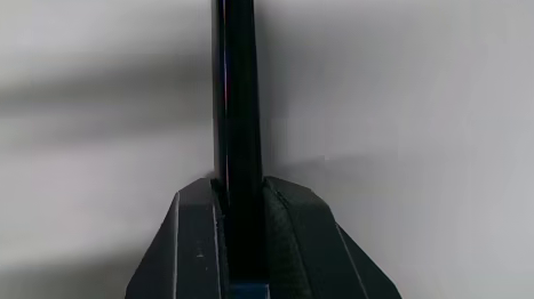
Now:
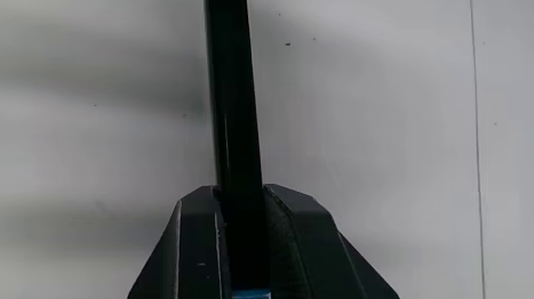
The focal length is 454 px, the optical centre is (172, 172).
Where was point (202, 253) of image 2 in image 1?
on the gripper
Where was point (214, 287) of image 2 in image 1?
on the gripper
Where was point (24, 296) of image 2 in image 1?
out of view
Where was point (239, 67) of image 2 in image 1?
moved
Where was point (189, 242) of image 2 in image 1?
on the gripper
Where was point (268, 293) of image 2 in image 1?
on the gripper
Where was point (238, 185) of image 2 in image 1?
on the gripper
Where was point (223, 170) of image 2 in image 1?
on the gripper
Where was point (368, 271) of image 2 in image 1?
on the gripper
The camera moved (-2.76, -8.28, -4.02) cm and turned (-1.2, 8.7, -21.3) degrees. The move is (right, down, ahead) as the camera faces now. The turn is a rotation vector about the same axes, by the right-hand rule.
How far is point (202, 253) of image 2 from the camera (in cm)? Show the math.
Same point in image 1: it moves with the camera, so can't triangulate
Depth by eye ≈ 6.9 cm
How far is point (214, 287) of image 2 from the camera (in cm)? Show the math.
Same point in image 1: it moves with the camera, so can't triangulate
Depth by eye ≈ 6.4 cm
